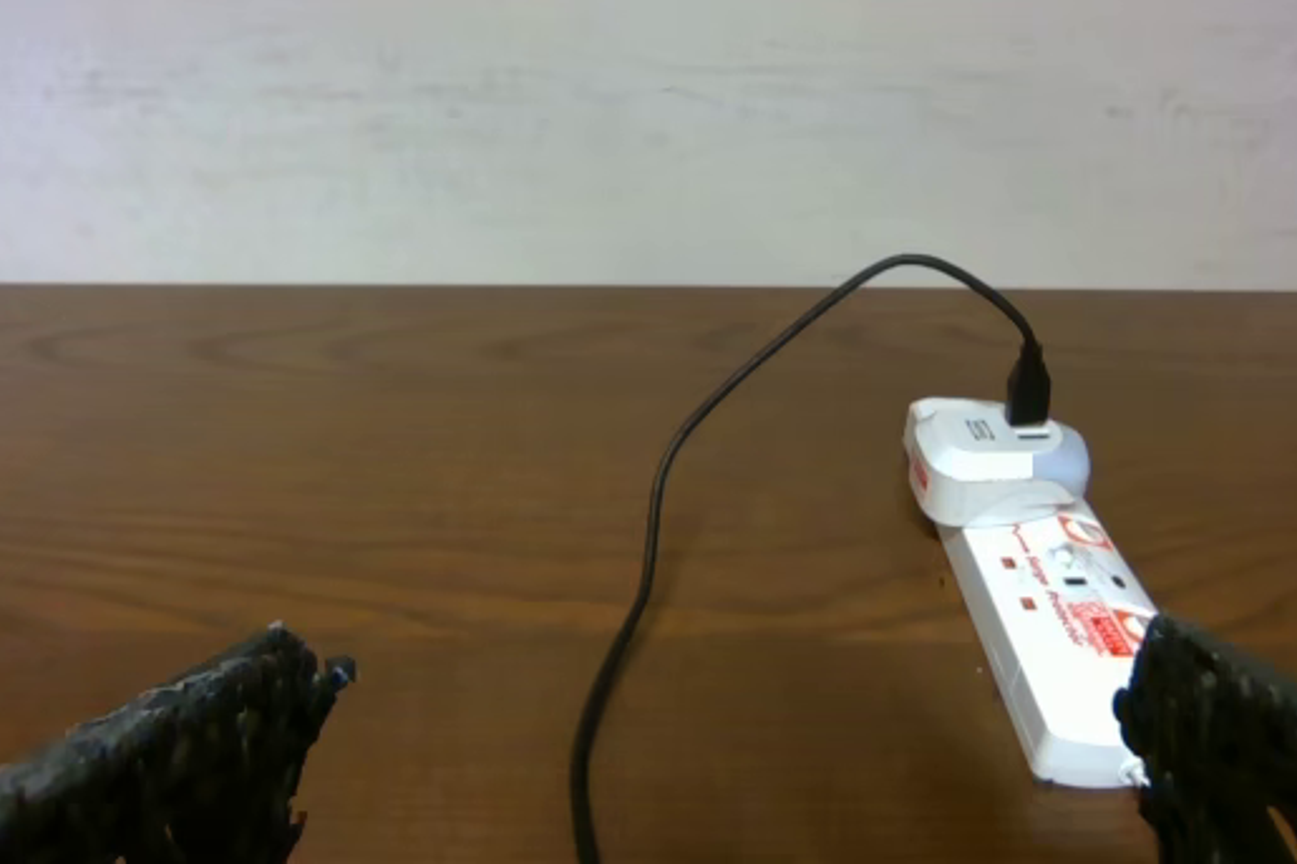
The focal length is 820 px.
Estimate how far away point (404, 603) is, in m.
0.342
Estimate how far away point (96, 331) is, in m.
0.576
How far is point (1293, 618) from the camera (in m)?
0.334
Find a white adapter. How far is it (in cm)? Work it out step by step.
Pixel: (1059, 608)
Opposite edges: (970, 401), (1132, 781)
Apparent size = √((1132 - 970)² + (781 - 401)²) = 413 px
Actual size ≈ 15.7 cm
Distance = focal length × actual size / apparent size = 820 × 15.7 / 413 = 31.2 cm
